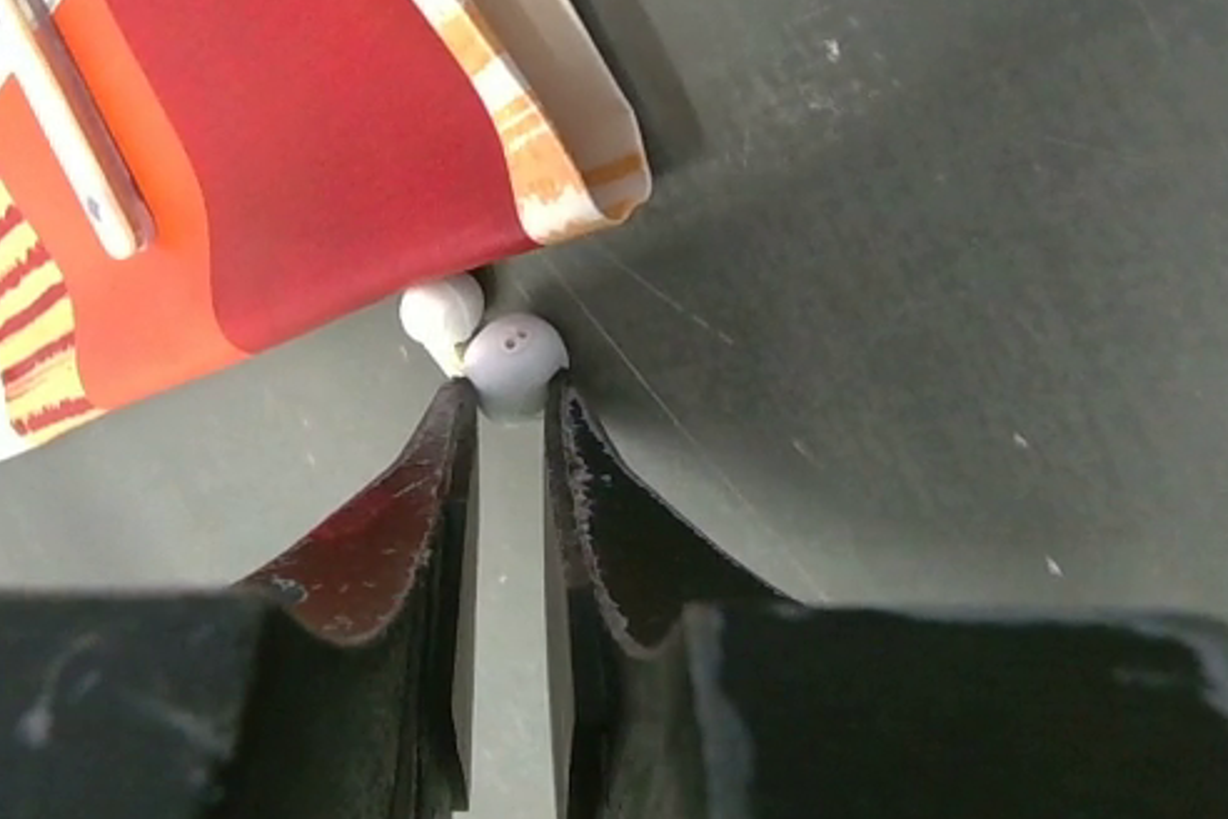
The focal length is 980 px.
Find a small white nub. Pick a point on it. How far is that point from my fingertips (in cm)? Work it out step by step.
Where the fingertips would meet: at (519, 401), depth ≈ 14.9 cm
Small white nub: at (440, 310), depth ≈ 15.0 cm
Ahead = object depth - fingertip depth = 15.0 - 14.9 = 0.1 cm
Right of the fingertips ≈ -1.2 cm
Down from the fingertips ≈ -1.4 cm
Total distance = √(ahead² + right² + down²) = √(0.1² + (-1.2)² + (-1.4)²) = 1.8 cm
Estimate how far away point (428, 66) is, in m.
0.129
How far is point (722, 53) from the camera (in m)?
0.111
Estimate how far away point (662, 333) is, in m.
0.134
